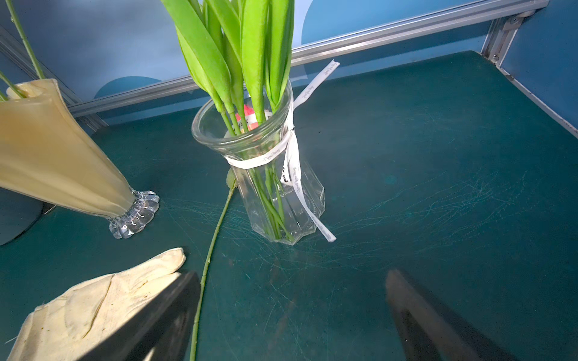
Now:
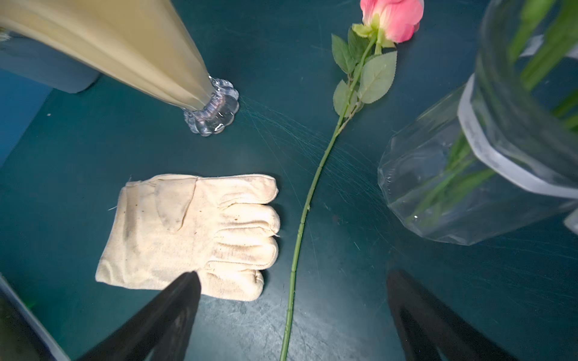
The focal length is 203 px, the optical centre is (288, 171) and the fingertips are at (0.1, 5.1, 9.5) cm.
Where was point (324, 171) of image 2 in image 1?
[221, 229]
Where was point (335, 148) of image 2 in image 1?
[229, 210]
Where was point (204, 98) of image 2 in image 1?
[125, 204]
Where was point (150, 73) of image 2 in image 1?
[72, 188]
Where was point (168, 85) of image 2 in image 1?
[90, 197]
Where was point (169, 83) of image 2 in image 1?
[90, 195]
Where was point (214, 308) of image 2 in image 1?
out of view
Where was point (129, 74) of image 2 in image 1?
[54, 193]
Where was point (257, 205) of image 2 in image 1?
[166, 275]
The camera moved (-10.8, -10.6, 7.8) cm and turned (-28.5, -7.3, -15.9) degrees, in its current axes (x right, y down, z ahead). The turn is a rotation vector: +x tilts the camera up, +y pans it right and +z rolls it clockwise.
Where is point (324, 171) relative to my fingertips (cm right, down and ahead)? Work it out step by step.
Match in image 1: (221, 229)
Lens distortion: small
Corrected for the turn = (221, 229) rotated by (28.5, 7.3, 15.9) degrees = (250, 110)
Parallax in x = 250 - 324 = -74 px
Pixels from centre = 250 - 288 = -38 px
Depth = (focal length · move right - pixels from centre · move ahead) / parallax = (203 · (-10.8) - (-38) · 7.8) / (-74) = (-2192.4 - (-296.4)) / (-74) = -1896 / (-74) = 25.6 cm
Right of the camera ≈ 4.4 cm
Down from the camera ≈ 0.1 cm
From the fingertips = (right, down, depth) - fingertips = (4.4, 0.1, 25.6) - (0.1, 5.1, 9.5) = (4.3, -5.0, 16.1) cm
If I closed now, would that point be between the fingertips? no
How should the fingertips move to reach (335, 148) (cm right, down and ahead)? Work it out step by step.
Match in image 1: (229, 210)
Lens distortion: small
Corrected for the turn = (229, 210) rotated by (28.5, 7.3, 15.9) degrees = (260, 93)
Parallax in x = 260 - 335 = -75 px
Pixels from centre = 260 - 288 = -28 px
Depth = (focal length · move right - pixels from centre · move ahead) / parallax = (203 · (-10.8) - (-28) · 7.8) / (-75) = (-2192.4 - (-218.4)) / (-75) = -1974 / (-75) = 26.3 cm
Right of the camera ≈ 6.0 cm
Down from the camera ≈ -2.7 cm
From the fingertips = (right, down, depth) - fingertips = (6.0, -2.7, 26.3) - (0.1, 5.1, 9.5) = (5.9, -7.8, 16.8) cm
If I closed now, would that point be between the fingertips? no
